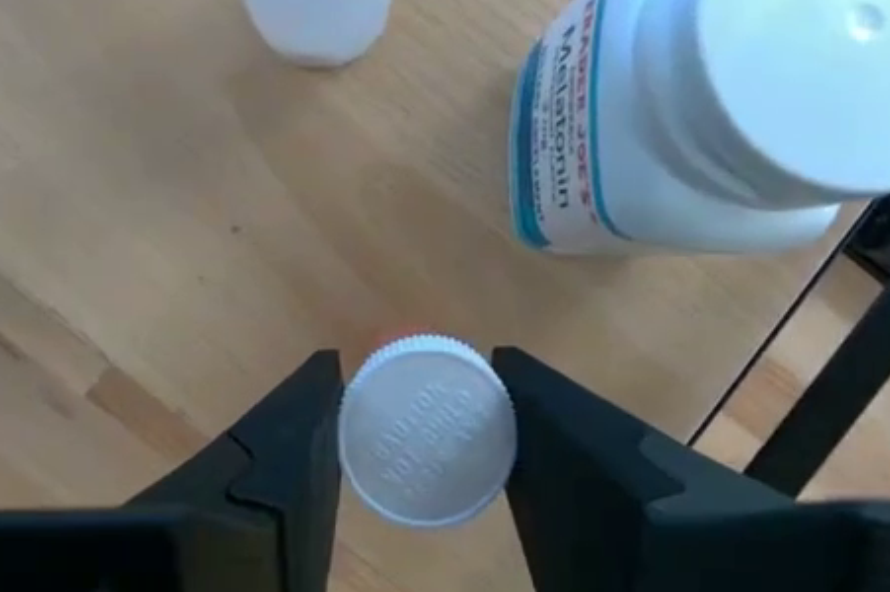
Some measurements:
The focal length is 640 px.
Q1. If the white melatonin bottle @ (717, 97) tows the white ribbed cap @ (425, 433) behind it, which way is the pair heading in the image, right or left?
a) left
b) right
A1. b) right

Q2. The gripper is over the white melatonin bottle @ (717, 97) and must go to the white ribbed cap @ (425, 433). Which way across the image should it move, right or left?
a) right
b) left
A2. b) left

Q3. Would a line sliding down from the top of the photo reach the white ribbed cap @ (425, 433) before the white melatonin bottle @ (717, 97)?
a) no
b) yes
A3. a) no

